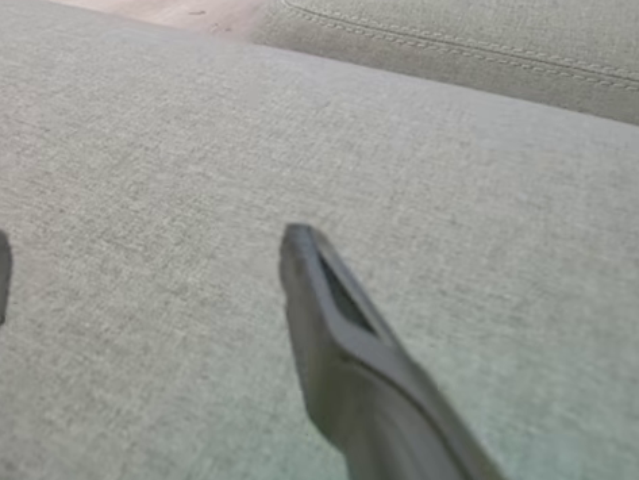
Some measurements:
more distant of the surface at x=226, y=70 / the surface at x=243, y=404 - The surface at x=226, y=70
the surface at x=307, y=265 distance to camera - 9.8 centimetres
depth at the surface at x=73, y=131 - 18.7 centimetres
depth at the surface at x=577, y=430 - 13.1 centimetres
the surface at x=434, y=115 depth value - 23.9 centimetres
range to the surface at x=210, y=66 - 25.2 centimetres
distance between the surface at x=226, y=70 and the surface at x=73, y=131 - 8.2 centimetres
